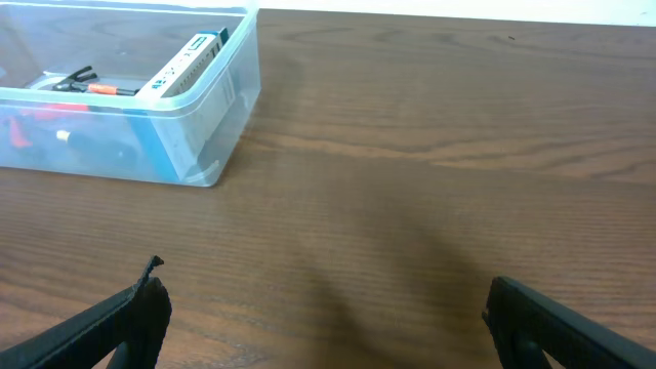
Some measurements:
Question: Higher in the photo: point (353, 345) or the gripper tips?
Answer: The gripper tips.

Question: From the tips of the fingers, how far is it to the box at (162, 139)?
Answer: About 8.1 inches.

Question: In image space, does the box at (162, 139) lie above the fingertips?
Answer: Yes.

